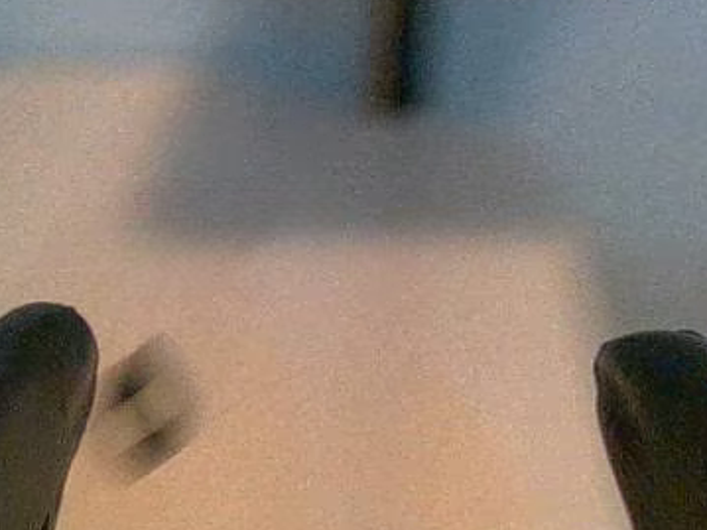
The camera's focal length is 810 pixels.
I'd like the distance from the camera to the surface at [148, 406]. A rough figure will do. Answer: about 21 cm
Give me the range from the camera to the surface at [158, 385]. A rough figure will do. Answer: about 22 cm
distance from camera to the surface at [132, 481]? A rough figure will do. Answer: about 19 cm
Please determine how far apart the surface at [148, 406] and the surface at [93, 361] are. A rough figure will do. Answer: about 12 cm
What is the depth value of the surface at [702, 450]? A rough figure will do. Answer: about 8 cm
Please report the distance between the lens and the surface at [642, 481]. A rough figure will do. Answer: about 9 cm
